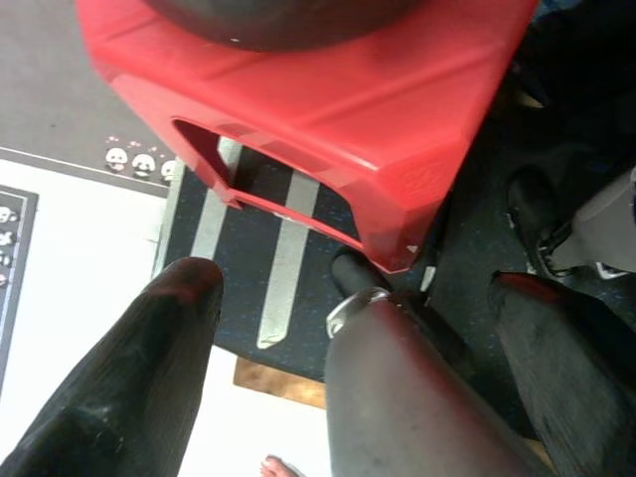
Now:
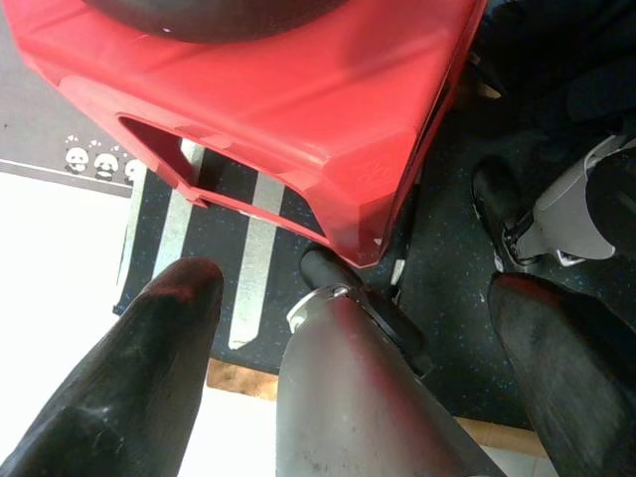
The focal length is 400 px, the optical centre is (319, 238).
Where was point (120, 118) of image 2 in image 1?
[174, 121]
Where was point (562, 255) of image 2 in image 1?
[603, 268]
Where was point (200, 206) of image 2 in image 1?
[233, 207]
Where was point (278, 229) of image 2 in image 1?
[310, 231]
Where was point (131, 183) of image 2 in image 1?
[167, 183]
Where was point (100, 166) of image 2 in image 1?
[138, 166]
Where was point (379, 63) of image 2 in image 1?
[435, 73]
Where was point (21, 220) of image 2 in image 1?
[63, 215]
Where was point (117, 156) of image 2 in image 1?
[154, 157]
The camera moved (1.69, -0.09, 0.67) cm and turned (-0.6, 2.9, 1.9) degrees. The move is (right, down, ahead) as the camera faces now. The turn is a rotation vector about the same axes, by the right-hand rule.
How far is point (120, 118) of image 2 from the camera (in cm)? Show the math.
Same point in image 1: (174, 121)
Lens distortion: small
With the camera's turn undone = (174, 121) rotated by (0.6, -2.9, -1.9) degrees = (146, 119)
Shift in x = 146 - 120 = 26 px
Pixels from centre = 146 - 319 = -173 px
Depth = (focal length × move right - pixels from centre × move ahead) / shift = (400 × 1.69 - (-173) × 0.67) / 26 = (676 - (-115.91)) / 26 = 791.91 / 26 = 30.5 cm
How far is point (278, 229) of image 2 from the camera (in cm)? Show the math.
Same point in image 1: (310, 231)
Lens distortion: small
With the camera's turn undone = (310, 231) rotated by (0.6, -2.9, -1.9) degrees = (289, 227)
Shift in x = 289 - 278 = 11 px
Pixels from centre = 289 - 319 = -30 px
Depth = (focal length × move right - pixels from centre × move ahead) / shift = (400 × 1.69 - (-30) × 0.67) / 11 = (676 - (-20.1)) / 11 = 696.1 / 11 = 63.3 cm
